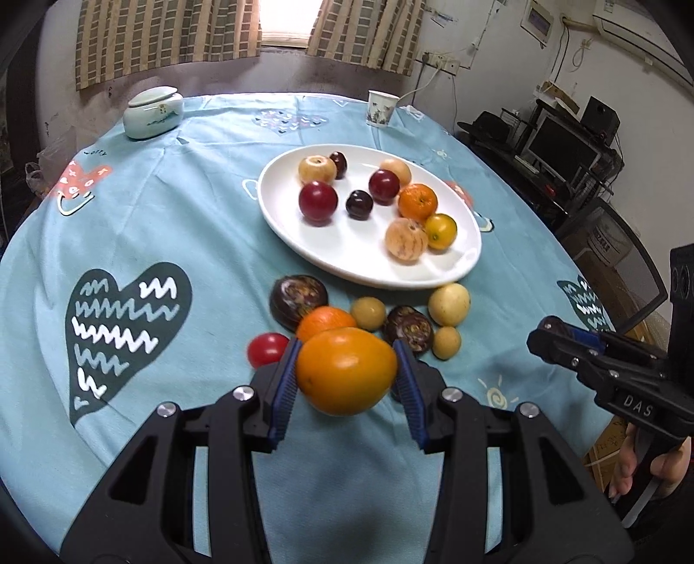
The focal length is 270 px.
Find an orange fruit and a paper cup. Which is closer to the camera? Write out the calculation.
Orange fruit: pixel (346, 374), depth ≈ 9.0 cm
Paper cup: pixel (381, 109), depth ≈ 51.7 cm
Depths: 9.0 < 51.7
Closer to the camera: orange fruit
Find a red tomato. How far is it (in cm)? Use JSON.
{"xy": [268, 349], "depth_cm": 15.7}
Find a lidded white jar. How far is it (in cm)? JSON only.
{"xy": [152, 111], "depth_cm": 32.2}
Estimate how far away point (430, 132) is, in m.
0.587
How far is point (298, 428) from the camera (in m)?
0.148
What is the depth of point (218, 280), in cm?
20.7
